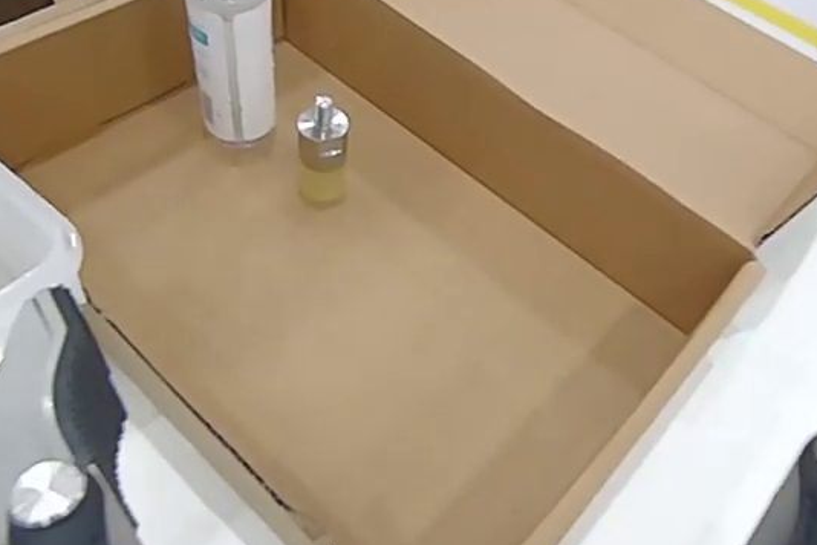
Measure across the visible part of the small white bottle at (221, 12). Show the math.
True size: about 4.0 cm
Edge pixels: (187, 17), (272, 6)
Size in pixels = sqrt((272 - 187)^2 + (17 - 6)^2) = 86 px
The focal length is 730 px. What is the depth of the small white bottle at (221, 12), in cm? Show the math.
Distance = focal length * true size / size in pixels = 730 * 4.0 / 86 = 34.0 cm
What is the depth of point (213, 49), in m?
0.362
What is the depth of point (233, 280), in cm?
35.9
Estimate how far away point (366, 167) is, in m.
0.420
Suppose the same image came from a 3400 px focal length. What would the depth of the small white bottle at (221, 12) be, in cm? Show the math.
Distance = focal length * true size / size in pixels = 3400 * 4.0 / 86 = 158.1 cm
